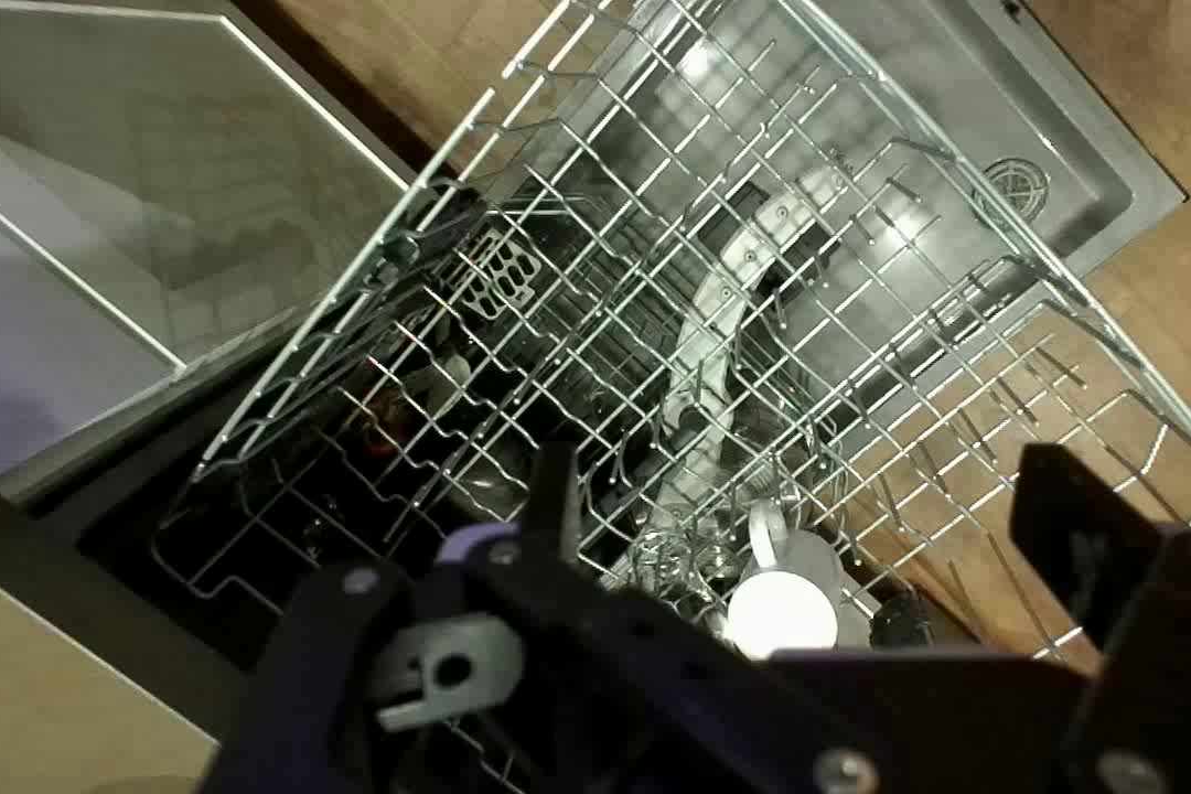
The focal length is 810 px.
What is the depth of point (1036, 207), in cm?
94.8
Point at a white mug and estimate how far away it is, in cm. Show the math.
Pixel: (784, 599)
Edge pixels: (743, 577), (840, 585)
Apparent size = √((840 − 743)² + (585 − 577)²) = 97 px
True size ≈ 7.3 cm
Distance = focal length × true size ÷ apparent size = 810 × 7.3 ÷ 97 = 61.0 cm
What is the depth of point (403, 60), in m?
1.14
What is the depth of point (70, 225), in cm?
58.1
